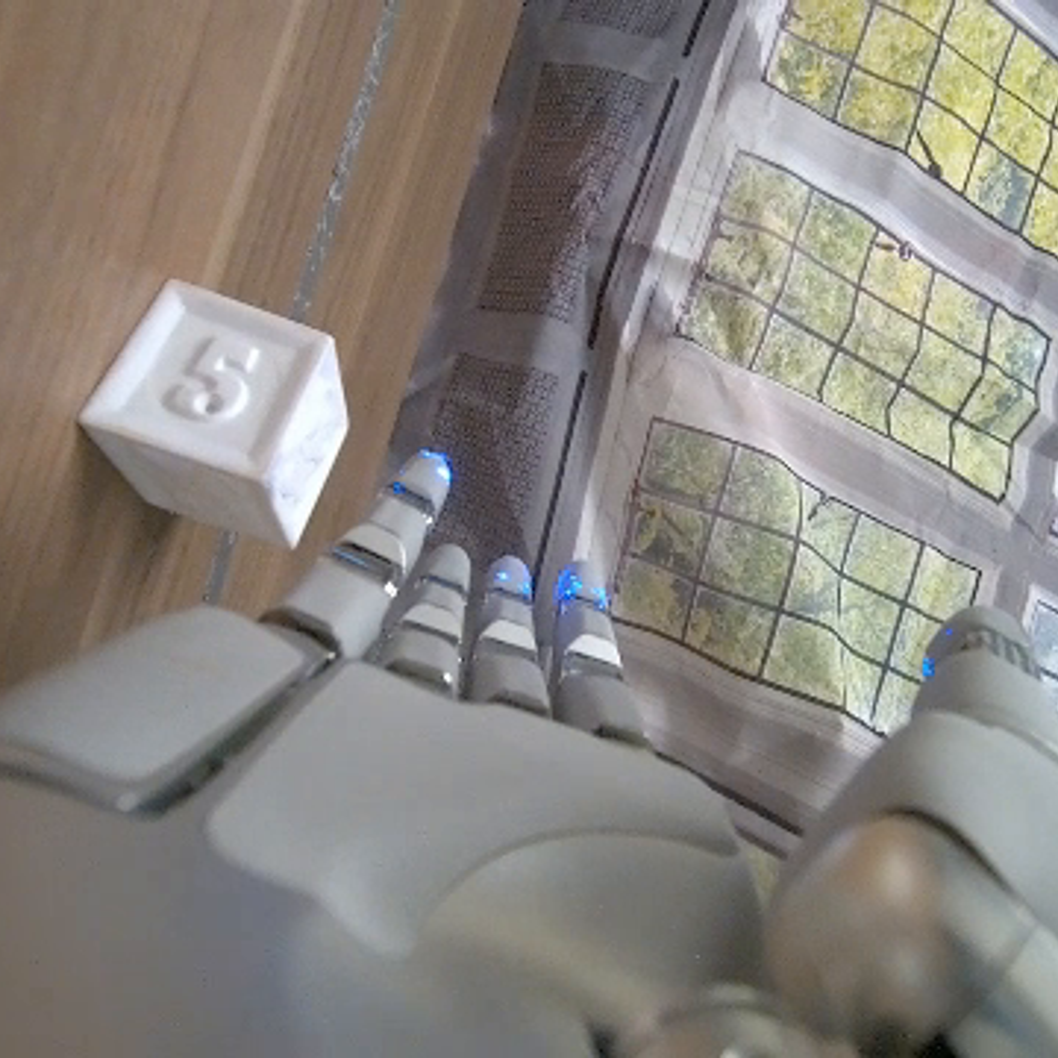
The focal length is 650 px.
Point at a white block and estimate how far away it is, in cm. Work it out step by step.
Position in the image: (213, 415)
Edges: (179, 514), (255, 310)
Span in pixels = √((255 − 179)² + (514 − 310)²) = 218 px
Physical span ≈ 6.9 cm
Distance from the camera = focal length × physical span ÷ span in pixels = 650 × 6.9 ÷ 218 = 20.6 cm
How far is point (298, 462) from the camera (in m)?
0.22
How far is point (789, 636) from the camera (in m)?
0.52
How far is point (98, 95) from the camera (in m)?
0.16
